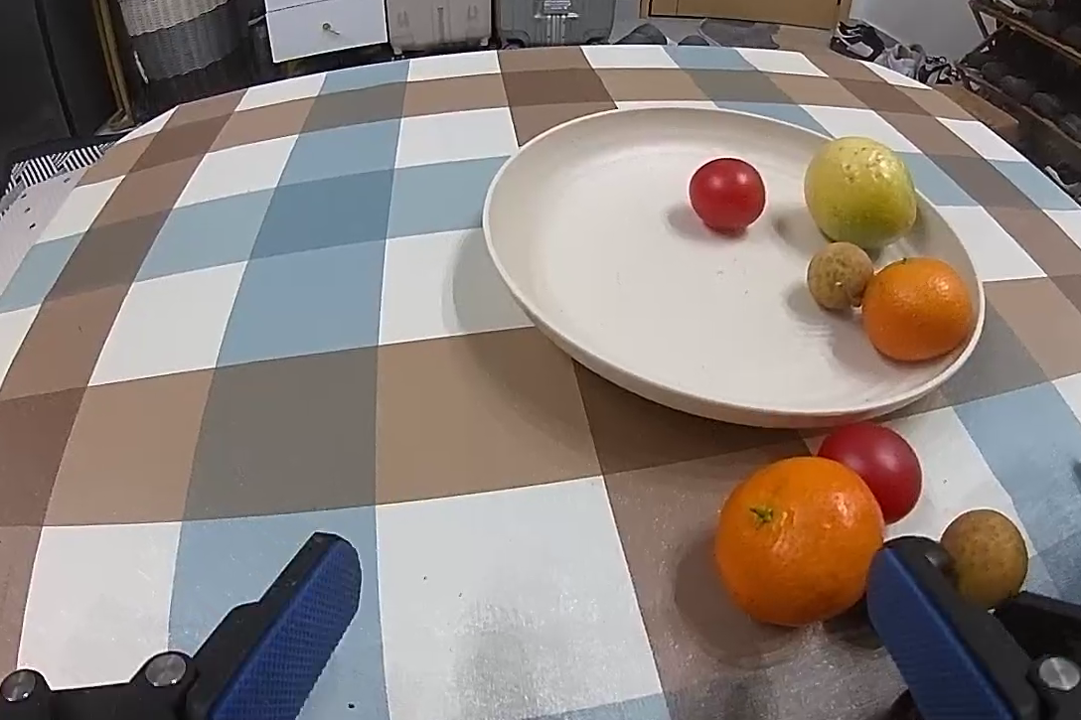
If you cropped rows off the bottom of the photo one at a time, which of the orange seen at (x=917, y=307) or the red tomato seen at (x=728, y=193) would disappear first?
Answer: the orange
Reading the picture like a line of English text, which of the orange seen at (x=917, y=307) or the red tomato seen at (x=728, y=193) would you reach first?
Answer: the red tomato
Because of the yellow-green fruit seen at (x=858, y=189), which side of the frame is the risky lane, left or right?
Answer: right
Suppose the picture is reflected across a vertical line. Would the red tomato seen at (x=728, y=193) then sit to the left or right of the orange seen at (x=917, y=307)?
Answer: right
